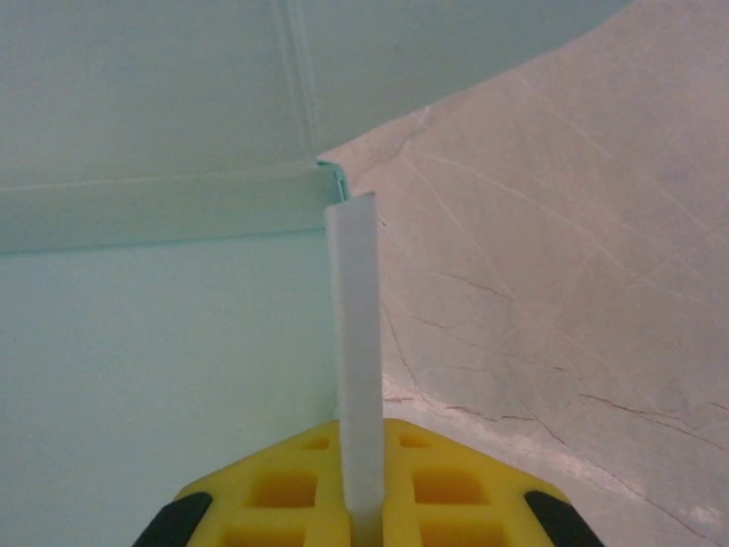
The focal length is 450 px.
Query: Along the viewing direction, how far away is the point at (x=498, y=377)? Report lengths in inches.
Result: I'd say 5.3 in.
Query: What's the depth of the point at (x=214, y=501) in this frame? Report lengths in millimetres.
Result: Estimated at 62 mm.
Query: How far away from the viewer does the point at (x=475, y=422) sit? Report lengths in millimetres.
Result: Around 140 mm.
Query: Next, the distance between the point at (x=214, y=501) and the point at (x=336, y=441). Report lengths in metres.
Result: Around 0.024 m, point to point.
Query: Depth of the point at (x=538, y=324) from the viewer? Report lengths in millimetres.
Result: Depth: 125 mm.
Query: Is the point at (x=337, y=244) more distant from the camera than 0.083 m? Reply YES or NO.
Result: NO
